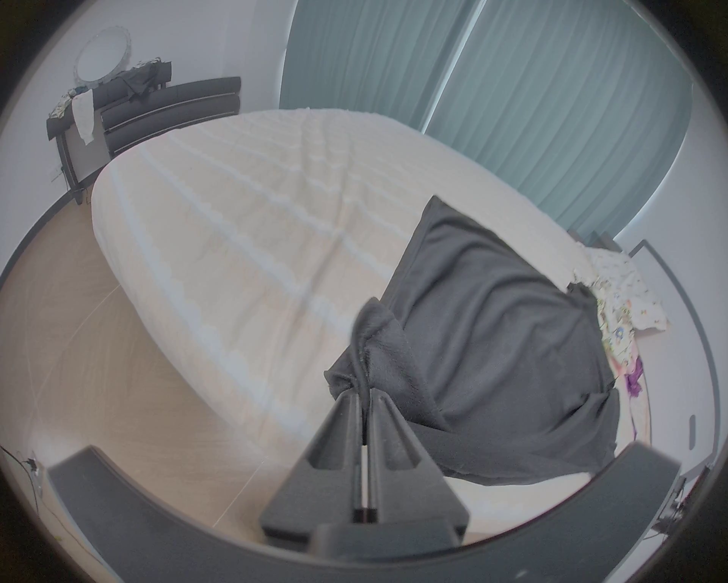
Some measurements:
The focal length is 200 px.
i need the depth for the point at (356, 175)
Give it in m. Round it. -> 0.31 m.
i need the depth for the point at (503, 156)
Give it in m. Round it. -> 1.07 m.
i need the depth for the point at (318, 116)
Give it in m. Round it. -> 0.55 m.
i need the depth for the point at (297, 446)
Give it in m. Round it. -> 0.11 m.
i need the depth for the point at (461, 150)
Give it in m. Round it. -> 1.20 m.
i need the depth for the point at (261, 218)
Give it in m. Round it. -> 0.19 m.
